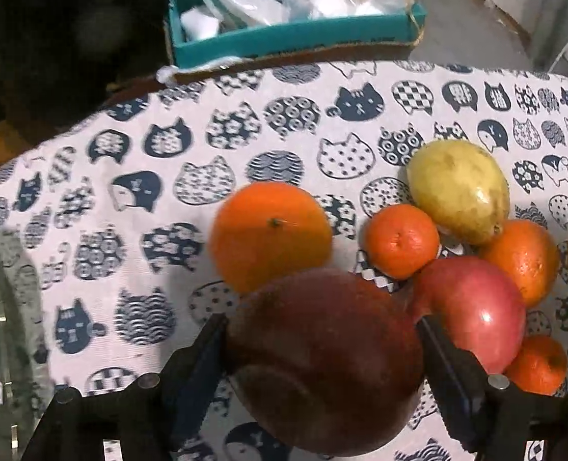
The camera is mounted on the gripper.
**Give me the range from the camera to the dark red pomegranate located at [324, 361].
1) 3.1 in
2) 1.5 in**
1

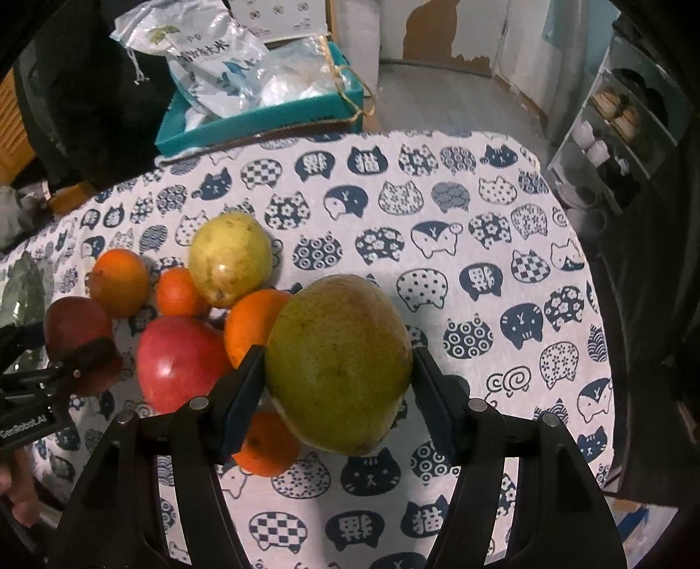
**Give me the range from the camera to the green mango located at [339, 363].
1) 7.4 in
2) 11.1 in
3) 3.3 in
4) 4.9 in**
3

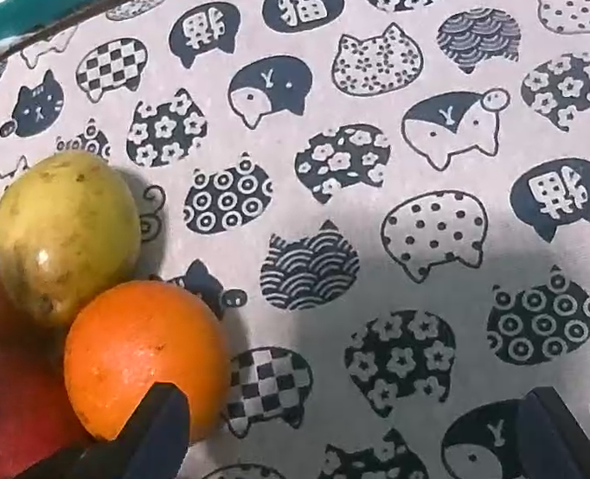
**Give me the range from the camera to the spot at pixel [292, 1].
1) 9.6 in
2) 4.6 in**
1

